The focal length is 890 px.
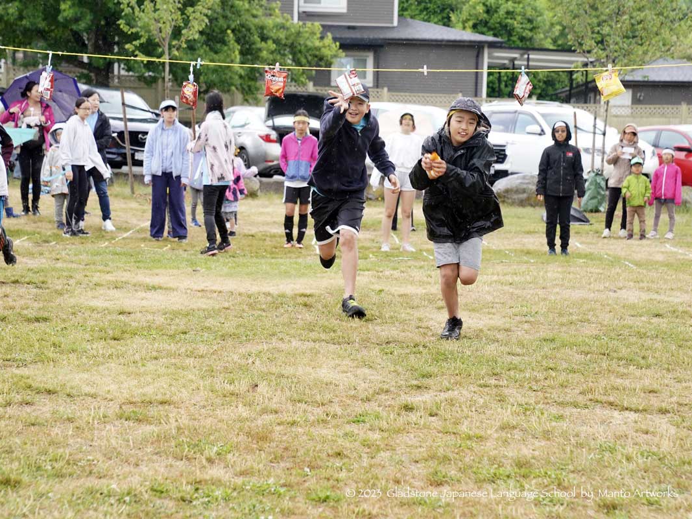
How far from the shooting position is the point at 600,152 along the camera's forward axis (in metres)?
20.8

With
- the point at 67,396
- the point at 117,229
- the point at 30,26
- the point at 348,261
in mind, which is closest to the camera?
the point at 67,396

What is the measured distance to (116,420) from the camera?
4.53 m

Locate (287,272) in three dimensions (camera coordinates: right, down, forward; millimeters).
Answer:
(-647, 147, 9881)

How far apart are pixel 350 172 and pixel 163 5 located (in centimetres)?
1342

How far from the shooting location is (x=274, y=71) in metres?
16.5

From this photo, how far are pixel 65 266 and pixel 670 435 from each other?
279 inches

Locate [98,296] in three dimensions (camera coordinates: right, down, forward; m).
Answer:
(-2.21, 0.33, 7.98)

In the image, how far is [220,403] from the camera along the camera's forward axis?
15.9 feet

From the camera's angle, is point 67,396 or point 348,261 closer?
point 67,396

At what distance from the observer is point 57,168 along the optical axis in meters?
12.6

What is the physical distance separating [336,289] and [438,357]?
2.84m

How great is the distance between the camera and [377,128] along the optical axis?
24.8 ft

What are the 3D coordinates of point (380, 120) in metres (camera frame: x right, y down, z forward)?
(0.71, -2.86, 18.41)

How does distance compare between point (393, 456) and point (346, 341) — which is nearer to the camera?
point (393, 456)

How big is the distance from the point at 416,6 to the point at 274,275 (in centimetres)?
3987

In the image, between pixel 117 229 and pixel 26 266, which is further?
pixel 117 229

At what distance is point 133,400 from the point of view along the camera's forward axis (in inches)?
191

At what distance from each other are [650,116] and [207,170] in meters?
21.5

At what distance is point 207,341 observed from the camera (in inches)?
250

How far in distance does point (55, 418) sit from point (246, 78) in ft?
69.8

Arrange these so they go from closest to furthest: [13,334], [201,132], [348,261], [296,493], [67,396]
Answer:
[296,493] → [67,396] → [13,334] → [348,261] → [201,132]

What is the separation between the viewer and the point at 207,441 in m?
4.22
